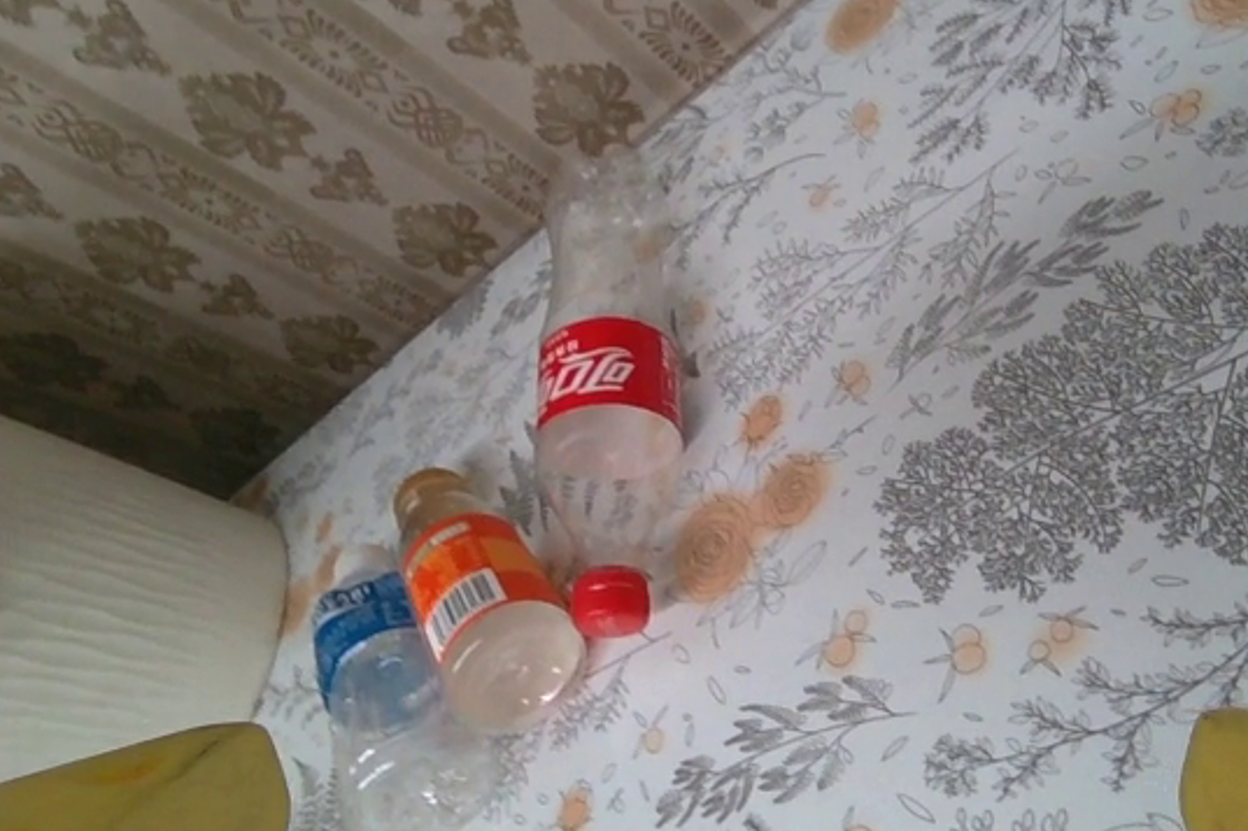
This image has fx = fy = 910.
- Which would take less wrapping paper to cover completely, the red cap at (608, 594) or the orange-labelled bottle at (506, 641)?
a. the orange-labelled bottle b. the red cap
- b
- In the sentence 'the red cap at (608, 594) is ___ than the orange-labelled bottle at (506, 641)', which word makes the sentence true, bigger or smaller?
a. smaller b. bigger
- a
